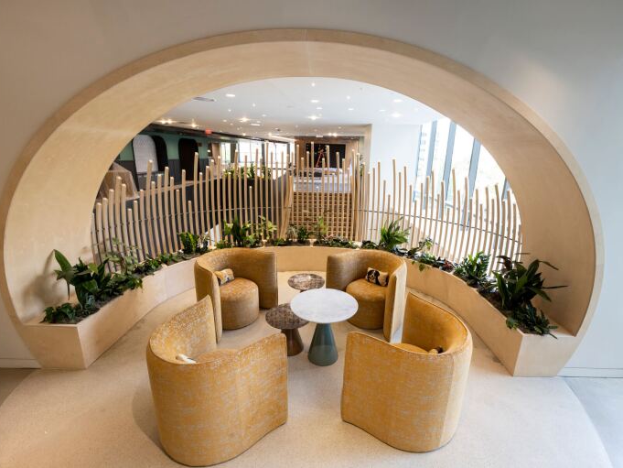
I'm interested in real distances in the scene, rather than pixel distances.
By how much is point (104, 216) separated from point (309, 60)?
3448 millimetres

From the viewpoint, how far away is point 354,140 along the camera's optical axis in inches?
885

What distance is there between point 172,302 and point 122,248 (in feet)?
3.60

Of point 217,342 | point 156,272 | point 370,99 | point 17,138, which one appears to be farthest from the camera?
point 370,99

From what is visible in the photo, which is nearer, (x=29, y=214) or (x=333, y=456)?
(x=333, y=456)

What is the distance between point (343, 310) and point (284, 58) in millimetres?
2608

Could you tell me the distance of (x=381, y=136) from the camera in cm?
1128

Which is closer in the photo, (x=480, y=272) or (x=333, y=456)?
(x=333, y=456)

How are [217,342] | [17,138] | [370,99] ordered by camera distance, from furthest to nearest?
[370,99] → [217,342] → [17,138]

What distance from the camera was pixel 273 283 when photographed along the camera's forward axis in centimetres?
435

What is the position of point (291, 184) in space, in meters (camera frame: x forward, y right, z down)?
(6.25, -0.40, -1.01)

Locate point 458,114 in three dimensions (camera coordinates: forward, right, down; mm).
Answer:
(3451, 1709, -1377)

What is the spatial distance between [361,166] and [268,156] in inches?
79.0

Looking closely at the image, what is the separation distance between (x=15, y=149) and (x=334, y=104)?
232 inches

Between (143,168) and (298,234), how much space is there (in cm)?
1275

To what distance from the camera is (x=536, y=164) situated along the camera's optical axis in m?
3.05

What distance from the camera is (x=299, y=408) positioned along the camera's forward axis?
2.79 meters

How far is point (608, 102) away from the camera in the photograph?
2.64 m

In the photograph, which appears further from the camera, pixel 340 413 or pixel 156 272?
pixel 156 272

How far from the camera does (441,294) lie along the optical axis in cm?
478

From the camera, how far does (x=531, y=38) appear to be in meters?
2.44

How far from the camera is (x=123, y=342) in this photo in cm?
378

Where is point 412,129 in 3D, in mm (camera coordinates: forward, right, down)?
(11131, 3750, -3870)
